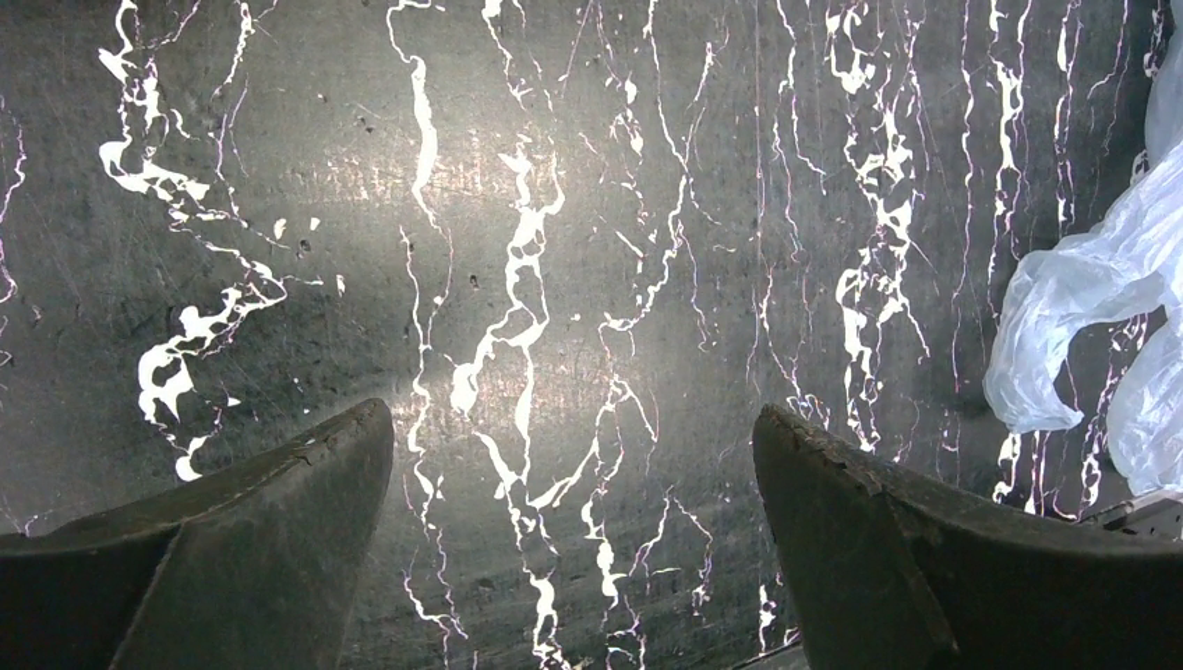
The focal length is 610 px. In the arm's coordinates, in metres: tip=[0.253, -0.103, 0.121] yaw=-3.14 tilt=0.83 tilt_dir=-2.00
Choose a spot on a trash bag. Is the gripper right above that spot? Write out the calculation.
Trash bag: at (1106, 278)
Where the gripper would land: (461, 349)
Gap right in the picture ≈ 0.376 m
Gap up in the picture ≈ 0.027 m
Picture right, in the arm's axes = (cos(yaw), sin(yaw)) = (cos(-3.14), sin(-3.14)) = (-1.000, -0.002)
Picture up, in the arm's axes = (-sin(yaw), cos(yaw)) = (0.002, -1.000)
Move = gap right × picture right + gap up × picture up = 0.376 × (-1.000, -0.002) + 0.027 × (0.002, -1.000) = (-0.376, -0.028) m
Target = tip + move = (0.253, -0.103) + (-0.376, -0.028) = (-0.123, -0.131) m
Length of the move = √((-0.376)² + (-0.028)²) = 0.377 m
Lined up (within 0.02 m)? 0.377 ≥ 0.02, so no
